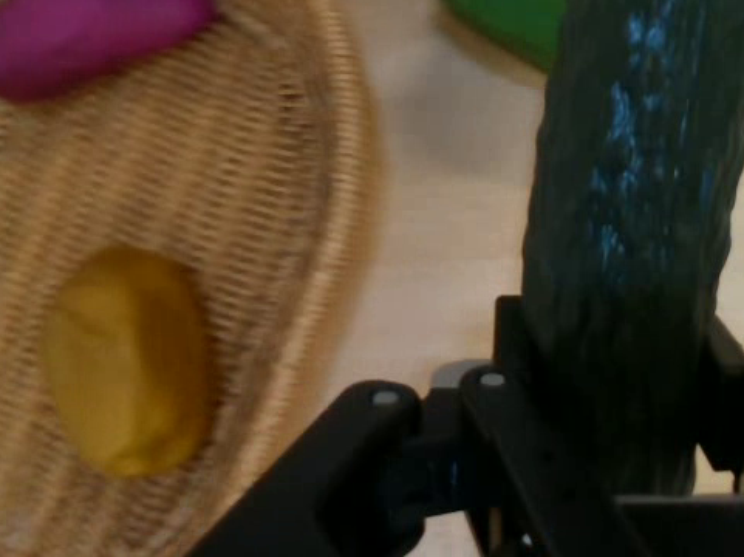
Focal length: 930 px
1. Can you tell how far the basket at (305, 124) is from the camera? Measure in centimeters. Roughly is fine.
Approx. 40 centimeters.
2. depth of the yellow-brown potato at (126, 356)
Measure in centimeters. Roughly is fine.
Approx. 37 centimeters.
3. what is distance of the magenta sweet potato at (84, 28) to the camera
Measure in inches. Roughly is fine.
Approx. 15 inches.
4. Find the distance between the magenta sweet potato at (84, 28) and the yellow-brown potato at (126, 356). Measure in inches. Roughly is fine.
Approx. 5 inches.
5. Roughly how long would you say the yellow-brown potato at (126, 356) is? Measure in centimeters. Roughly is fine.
Approx. 10 centimeters.
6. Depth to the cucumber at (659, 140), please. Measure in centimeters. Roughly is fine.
Approx. 14 centimeters.
